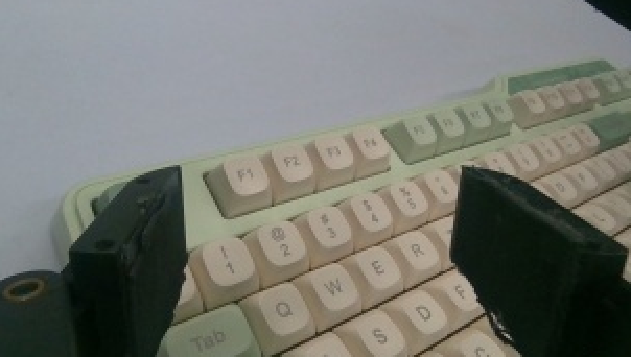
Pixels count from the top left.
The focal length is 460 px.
[request] What depth would a depth sensor at the camera report for the spot at 418,65? Use centimetres.
[reply] Maybe 32.0 cm.
[request] I'd like the distance from the camera to the spot at 370,109. Use centimetres.
[reply] Roughly 26.8 cm.
[request] How much distance separates the camera from the spot at 604,21? Use centimetres.
[reply] Roughly 49.8 cm.
[request] Tell me if the spot at 450,312 is nearer to the camera than 7 cm. (yes/no)
[reply] No
[request] Estimate the distance that separates the spot at 450,312 and the spot at 352,349. Use centimetres.
[reply] About 4.0 cm apart.
[request] What's the camera depth reading for the spot at 583,341? Use centimetres.
[reply] 6.8 cm.
[request] Calculate the distance from the spot at 583,341 to the spot at 418,65. Use centimetres.
[reply] Somewhere around 27.2 cm.
